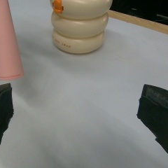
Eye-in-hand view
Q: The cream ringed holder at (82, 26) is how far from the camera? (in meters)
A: 0.244m
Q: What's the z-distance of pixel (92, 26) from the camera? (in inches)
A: 9.9in
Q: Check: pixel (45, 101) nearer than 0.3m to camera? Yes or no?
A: Yes
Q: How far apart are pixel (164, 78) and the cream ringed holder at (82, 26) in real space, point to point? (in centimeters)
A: 15.2cm
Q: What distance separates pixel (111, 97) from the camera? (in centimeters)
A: 22.1cm
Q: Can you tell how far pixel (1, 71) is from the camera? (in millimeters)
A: 146mm
